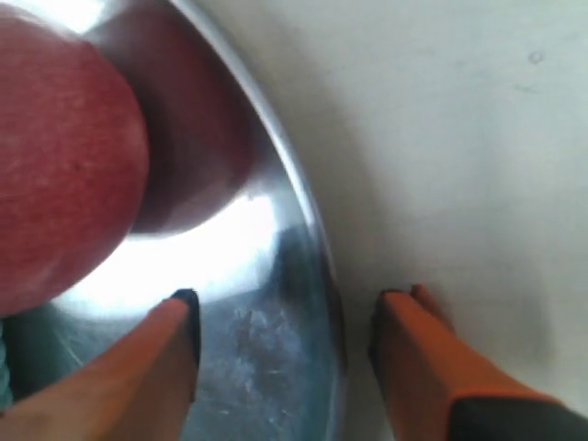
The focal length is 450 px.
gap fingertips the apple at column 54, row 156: 3 inches
